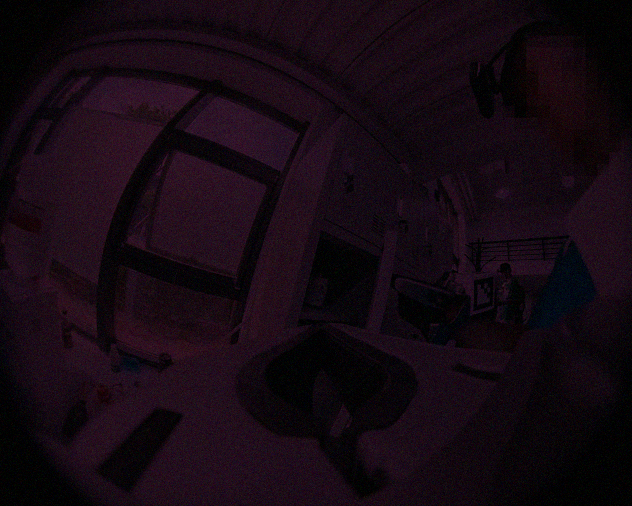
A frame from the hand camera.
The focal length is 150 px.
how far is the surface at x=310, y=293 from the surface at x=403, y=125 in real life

About 184.2 cm.

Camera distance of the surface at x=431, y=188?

203.0 cm.

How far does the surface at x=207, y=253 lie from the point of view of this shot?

Its depth is about 83.9 cm.

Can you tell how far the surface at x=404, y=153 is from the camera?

Approximately 135.5 cm.

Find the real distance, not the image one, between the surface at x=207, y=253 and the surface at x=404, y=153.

207.8 cm or so.

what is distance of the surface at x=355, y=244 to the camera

About 41.7 cm from the camera.

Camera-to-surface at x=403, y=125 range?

The surface at x=403, y=125 sits about 114.4 cm away.

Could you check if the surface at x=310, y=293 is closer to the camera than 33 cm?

no

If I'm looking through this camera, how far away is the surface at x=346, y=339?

That's 8.4 cm.

